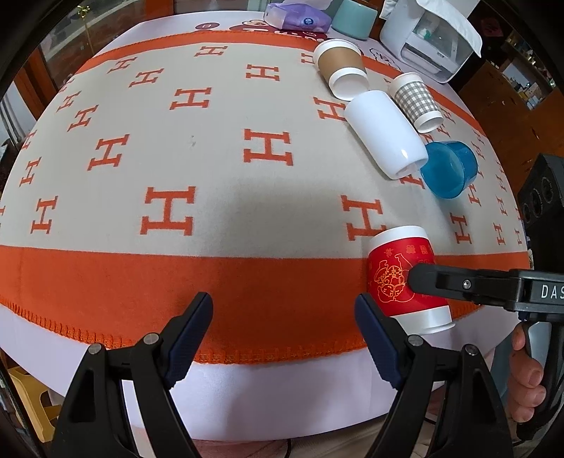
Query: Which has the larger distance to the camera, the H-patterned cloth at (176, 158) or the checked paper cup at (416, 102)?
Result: The checked paper cup.
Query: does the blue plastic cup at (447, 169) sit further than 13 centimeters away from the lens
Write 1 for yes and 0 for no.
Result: 1
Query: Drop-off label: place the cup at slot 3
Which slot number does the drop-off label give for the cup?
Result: The label says the cup goes at slot 3.
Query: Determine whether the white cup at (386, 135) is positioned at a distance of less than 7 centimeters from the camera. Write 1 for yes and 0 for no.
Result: 0
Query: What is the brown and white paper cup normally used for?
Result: Holding drinks
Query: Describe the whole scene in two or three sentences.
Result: A black gripper reaches over a round table covered with a pale cloth that has orange borders and orange H shapes. Several cups are grouped on the right side of the cloth, with a red and white one near the gripper's right finger. A white appliance and a purple pack sit toward the far edge, and part of a person's hand shows at the right.
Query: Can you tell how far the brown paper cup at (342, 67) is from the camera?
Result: 20.1 centimeters.
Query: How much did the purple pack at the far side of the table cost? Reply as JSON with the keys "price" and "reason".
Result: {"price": null, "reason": "The photo doesn't show what the purple pack cost, so I can't tell."}
